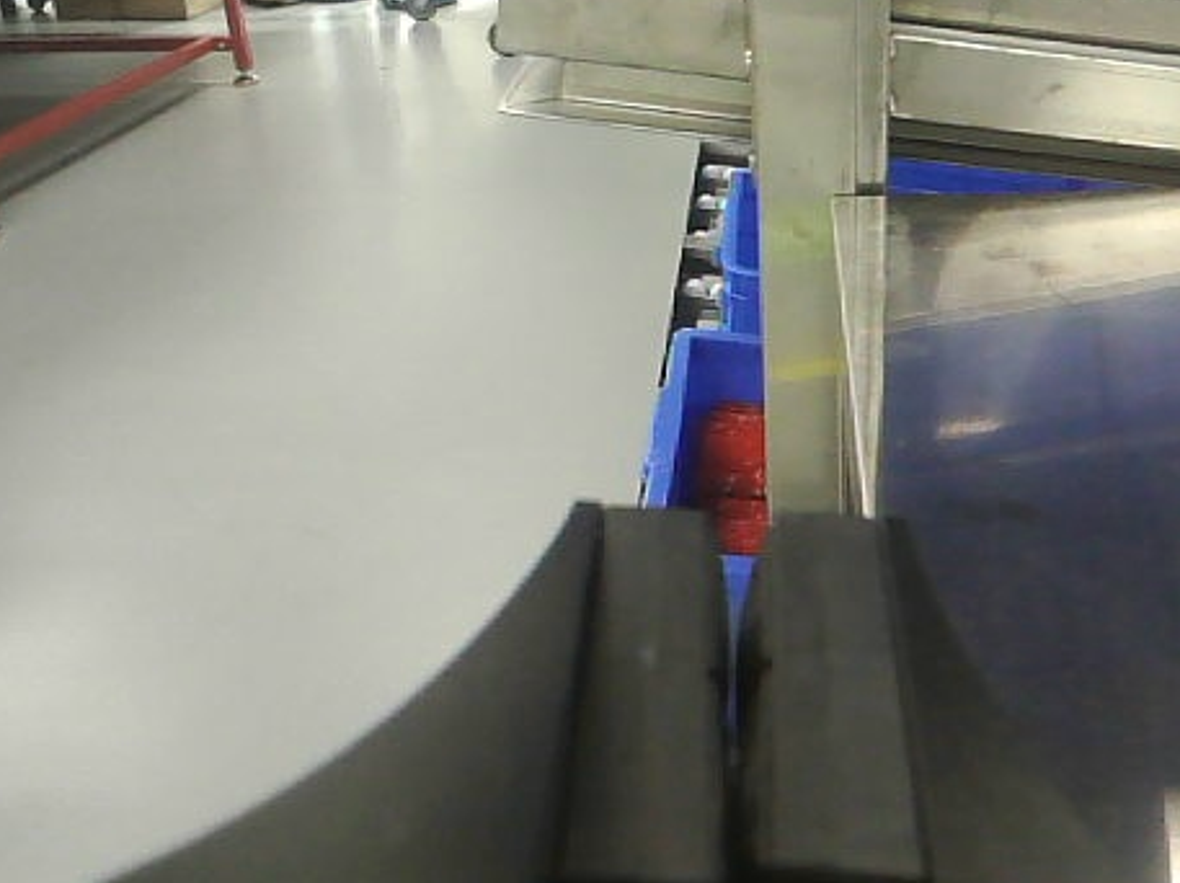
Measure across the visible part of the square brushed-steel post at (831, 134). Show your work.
Physical span ≈ 6.4 cm
Edges: (752, 134), (886, 134)
Span in pixels = 886 - 752 = 134 px
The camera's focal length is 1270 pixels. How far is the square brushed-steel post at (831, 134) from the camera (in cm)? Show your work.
Depth = focal length × physical span / span in pixels = 1270 × 6.4 / 134 = 60.7 cm
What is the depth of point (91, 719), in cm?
127.5
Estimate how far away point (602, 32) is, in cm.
63.5
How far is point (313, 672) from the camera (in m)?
1.30
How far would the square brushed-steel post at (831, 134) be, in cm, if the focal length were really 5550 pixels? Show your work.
Depth = focal length × physical span / span in pixels = 5550 × 6.4 / 134 = 265.1 cm
